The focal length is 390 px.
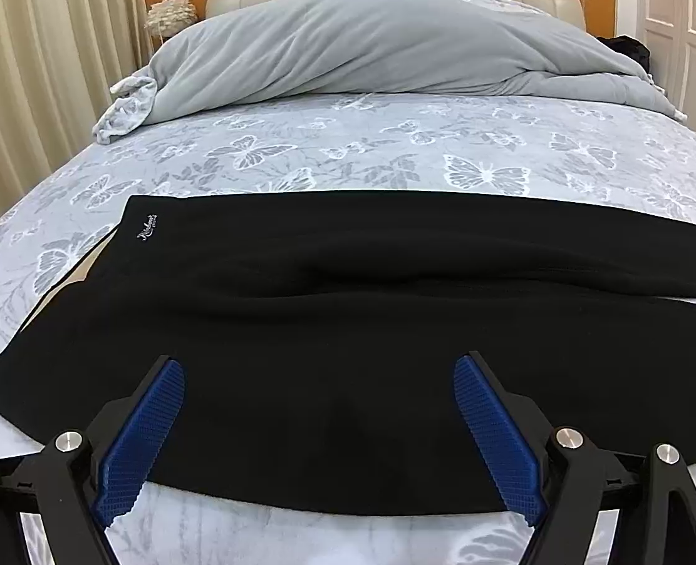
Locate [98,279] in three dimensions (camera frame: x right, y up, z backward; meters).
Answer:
(-0.250, -0.001, -0.332)

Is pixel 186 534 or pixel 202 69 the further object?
pixel 202 69

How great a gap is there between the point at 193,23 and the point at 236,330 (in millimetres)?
2125

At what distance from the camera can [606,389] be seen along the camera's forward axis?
0.732ft

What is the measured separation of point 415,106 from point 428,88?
117 mm

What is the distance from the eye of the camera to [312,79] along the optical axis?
32.19 inches

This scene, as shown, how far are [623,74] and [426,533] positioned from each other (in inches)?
55.57

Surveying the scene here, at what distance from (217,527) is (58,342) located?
0.213 meters

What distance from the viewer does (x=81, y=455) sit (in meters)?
0.065

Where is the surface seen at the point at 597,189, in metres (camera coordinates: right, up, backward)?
(0.359, 0.125, -0.460)

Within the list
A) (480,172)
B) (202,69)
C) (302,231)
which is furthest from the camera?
(202,69)

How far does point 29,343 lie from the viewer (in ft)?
0.863

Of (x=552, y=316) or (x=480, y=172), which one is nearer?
(x=552, y=316)

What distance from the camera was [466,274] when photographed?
292mm

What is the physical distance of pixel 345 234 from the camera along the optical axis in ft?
1.044

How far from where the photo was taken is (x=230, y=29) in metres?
0.749

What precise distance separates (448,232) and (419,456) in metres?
0.186

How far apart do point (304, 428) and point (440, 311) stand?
12.5cm

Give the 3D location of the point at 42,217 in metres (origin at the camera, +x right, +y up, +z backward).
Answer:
(-0.506, 0.101, -0.492)

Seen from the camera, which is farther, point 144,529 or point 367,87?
point 367,87

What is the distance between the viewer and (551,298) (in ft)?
0.905

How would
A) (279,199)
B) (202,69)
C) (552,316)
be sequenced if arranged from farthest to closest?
(202,69), (279,199), (552,316)

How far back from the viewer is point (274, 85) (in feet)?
2.661
